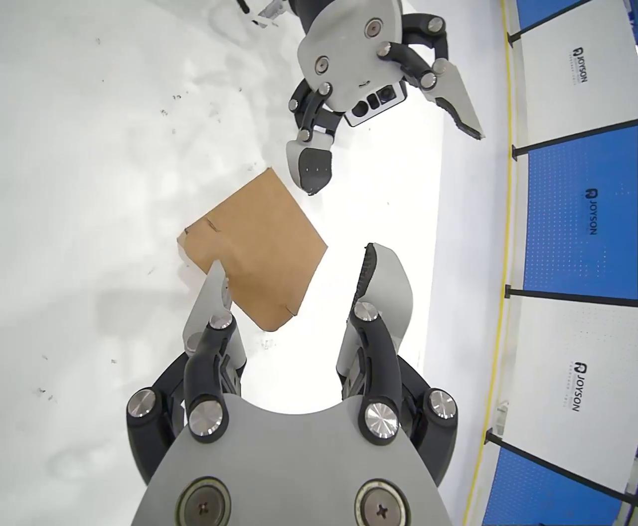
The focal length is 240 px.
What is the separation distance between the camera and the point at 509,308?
2.339 m

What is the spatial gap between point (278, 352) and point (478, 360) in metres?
2.488

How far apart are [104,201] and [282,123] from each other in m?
0.196

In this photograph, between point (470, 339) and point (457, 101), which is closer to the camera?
point (457, 101)

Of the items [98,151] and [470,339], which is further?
[470,339]

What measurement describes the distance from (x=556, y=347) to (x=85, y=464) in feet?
10.232

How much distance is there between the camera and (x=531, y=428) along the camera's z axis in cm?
207.6

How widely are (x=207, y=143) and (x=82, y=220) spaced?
0.413ft

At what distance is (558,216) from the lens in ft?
6.693

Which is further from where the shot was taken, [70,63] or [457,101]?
[70,63]

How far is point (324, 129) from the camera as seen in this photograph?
0.202 meters

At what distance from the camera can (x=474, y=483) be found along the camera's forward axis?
2.225 metres

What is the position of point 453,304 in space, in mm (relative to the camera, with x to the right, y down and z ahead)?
(1140, 325, 1782)

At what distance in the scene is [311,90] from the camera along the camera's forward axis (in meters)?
0.190

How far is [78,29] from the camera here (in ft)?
0.595

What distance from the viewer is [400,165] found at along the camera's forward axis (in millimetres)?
384

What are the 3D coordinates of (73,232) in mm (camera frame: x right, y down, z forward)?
(-183, -24, 189)

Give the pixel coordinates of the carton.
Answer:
(259, 243)
